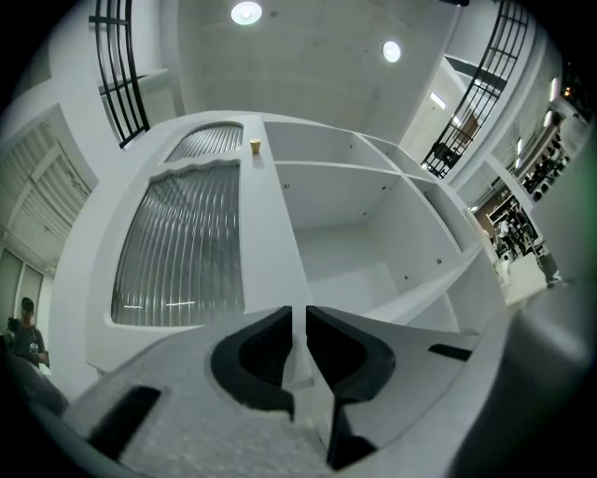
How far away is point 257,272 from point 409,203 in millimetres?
453

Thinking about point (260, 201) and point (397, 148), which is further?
point (397, 148)

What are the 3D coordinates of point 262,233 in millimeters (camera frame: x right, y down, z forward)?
(-36, -5, 138)

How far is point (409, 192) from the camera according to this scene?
342 mm

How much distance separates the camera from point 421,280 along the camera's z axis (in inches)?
13.30

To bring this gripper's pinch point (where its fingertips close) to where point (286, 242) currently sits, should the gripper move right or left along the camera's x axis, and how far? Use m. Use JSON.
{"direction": "left", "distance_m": 0.020}

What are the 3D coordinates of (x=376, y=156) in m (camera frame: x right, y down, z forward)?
(0.282, -0.301, 0.431)

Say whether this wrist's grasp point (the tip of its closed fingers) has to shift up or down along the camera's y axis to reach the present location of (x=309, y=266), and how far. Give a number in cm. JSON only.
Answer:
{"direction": "down", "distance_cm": 2.9}

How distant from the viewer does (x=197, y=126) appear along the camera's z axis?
306 millimetres

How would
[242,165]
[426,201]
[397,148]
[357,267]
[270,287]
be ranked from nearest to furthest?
[270,287]
[242,165]
[426,201]
[357,267]
[397,148]

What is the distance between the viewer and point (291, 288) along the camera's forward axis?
12.0 cm

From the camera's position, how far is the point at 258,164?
0.19 metres

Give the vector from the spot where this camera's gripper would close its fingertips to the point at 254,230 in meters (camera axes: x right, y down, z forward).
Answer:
(-0.053, -0.063, 0.030)

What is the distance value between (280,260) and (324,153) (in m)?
0.61

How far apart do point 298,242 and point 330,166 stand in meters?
0.25

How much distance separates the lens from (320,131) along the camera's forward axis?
0.48 m

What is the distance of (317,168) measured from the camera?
0.956 feet

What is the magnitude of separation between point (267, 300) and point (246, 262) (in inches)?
1.54

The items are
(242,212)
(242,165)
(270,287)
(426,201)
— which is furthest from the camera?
(426,201)

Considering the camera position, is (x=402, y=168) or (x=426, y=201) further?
(x=402, y=168)

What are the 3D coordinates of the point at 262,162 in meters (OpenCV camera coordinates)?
(-0.055, -0.116, 0.195)

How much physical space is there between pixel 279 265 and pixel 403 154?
833mm

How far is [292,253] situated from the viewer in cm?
13.4

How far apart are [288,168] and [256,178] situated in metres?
0.13

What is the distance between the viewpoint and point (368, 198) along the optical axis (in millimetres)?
428

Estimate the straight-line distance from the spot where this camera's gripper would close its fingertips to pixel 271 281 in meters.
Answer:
0.04

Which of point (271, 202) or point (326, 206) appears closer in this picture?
point (271, 202)
